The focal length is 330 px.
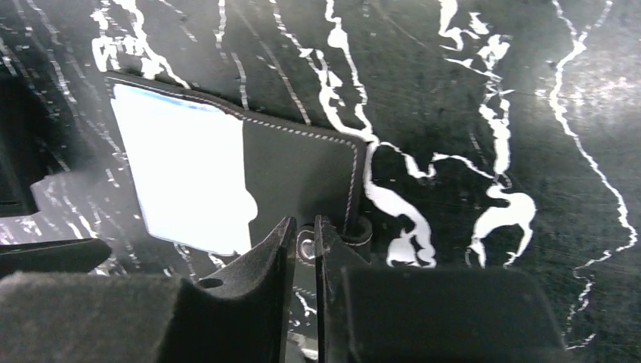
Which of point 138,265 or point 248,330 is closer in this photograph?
point 248,330

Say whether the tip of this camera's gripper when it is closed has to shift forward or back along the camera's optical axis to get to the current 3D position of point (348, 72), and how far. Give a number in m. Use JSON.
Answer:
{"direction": "back", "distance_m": 0.023}

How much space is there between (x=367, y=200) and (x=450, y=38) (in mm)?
73

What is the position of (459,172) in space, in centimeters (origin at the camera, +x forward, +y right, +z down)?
(12.4, 5.3, -0.5)

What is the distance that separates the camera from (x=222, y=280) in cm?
7.5

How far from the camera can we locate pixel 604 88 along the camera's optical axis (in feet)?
0.31

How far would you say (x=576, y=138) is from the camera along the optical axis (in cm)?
10.2

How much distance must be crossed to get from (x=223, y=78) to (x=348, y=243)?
9.8 cm

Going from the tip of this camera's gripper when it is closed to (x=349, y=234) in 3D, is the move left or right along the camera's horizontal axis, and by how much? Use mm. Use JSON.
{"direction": "right", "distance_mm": 22}

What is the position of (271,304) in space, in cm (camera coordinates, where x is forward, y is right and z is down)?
(8.7, -1.3, 3.2)

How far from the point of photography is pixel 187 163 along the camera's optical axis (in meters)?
0.18

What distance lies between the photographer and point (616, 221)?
0.11 m

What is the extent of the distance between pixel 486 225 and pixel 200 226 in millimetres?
160

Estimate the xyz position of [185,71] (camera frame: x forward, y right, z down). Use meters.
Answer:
(0.163, -0.068, -0.057)

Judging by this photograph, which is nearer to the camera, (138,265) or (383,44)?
(383,44)

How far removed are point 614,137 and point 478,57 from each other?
47 mm

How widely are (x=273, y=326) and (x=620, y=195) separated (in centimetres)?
11.6

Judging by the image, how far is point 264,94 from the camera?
149 millimetres

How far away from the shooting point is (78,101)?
0.724 feet

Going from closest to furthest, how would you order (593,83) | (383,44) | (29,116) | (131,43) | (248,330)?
(248,330), (593,83), (383,44), (131,43), (29,116)

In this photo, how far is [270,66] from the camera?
0.14 m

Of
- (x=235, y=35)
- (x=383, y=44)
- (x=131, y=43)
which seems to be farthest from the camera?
(x=131, y=43)

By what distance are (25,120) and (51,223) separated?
0.15m

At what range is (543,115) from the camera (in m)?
0.10

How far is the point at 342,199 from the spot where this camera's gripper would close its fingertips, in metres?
0.02

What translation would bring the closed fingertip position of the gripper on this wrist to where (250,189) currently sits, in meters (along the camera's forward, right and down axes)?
(0.024, -0.029, -0.015)

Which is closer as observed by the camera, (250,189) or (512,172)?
(512,172)
